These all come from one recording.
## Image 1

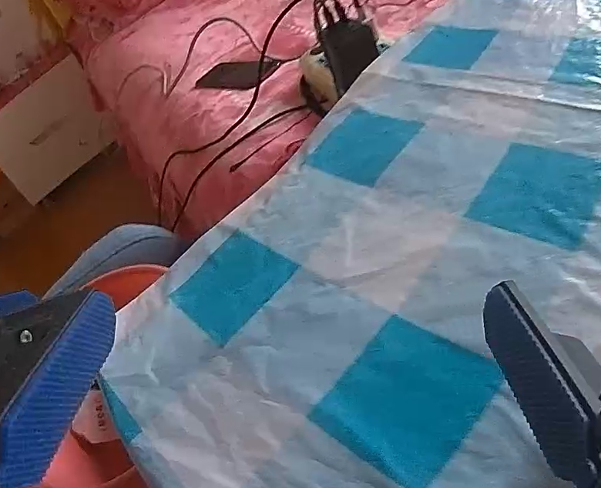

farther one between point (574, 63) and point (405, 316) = point (574, 63)
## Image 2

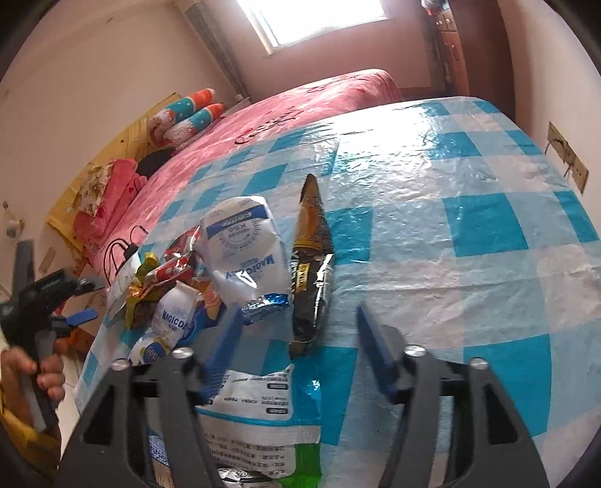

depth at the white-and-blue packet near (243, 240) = 15.2 centimeters
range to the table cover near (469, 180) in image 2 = 14.9 centimeters
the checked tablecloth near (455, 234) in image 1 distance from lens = 20.5 centimeters
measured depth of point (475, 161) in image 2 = 15.7 centimeters
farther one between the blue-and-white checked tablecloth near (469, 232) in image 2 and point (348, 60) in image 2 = point (348, 60) in image 2
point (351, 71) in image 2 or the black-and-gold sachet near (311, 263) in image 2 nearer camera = the black-and-gold sachet near (311, 263) in image 2
